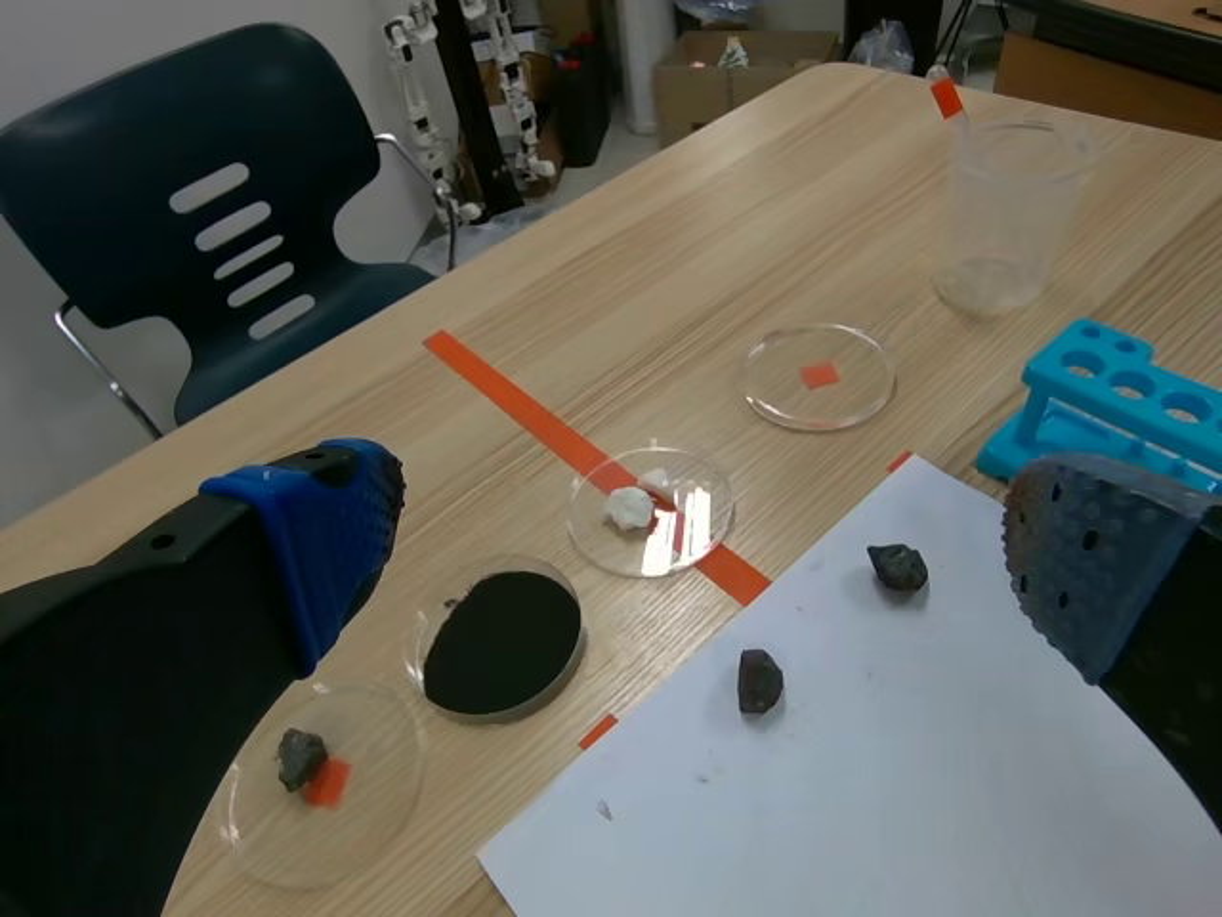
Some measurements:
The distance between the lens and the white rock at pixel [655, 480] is 41.5 cm.
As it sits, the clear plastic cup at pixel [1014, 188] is 9.8 cm tall.
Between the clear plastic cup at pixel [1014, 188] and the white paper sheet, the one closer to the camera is the white paper sheet.
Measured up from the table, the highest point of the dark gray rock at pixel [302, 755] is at 2.0 cm.
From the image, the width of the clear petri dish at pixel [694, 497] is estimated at 9.1 cm.
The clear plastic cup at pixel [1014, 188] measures 7.1 cm across.
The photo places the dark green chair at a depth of 96.6 cm.
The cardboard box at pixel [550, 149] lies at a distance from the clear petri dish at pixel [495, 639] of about 214.2 cm.
